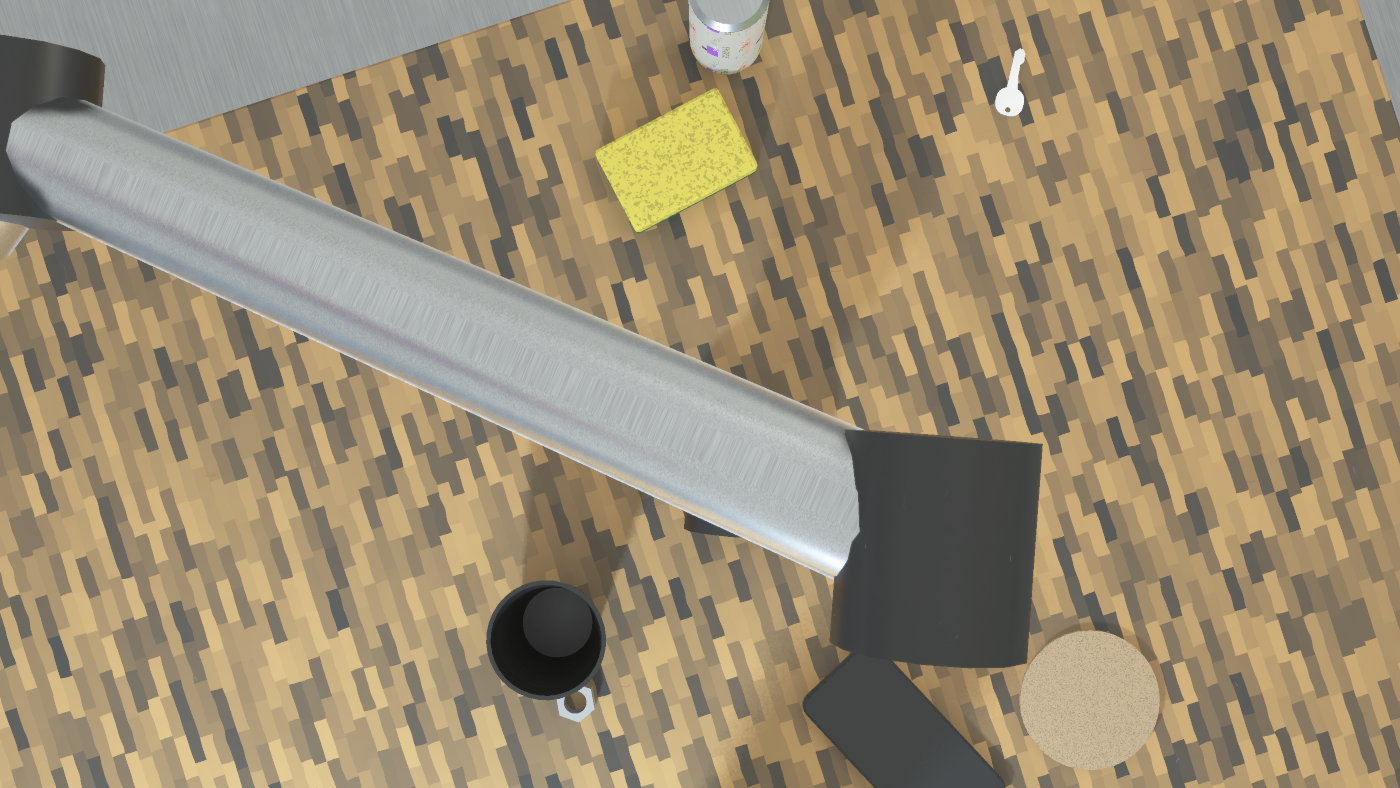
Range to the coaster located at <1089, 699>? 1095 mm
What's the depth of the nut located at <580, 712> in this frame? 1086 mm
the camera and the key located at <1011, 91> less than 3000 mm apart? yes
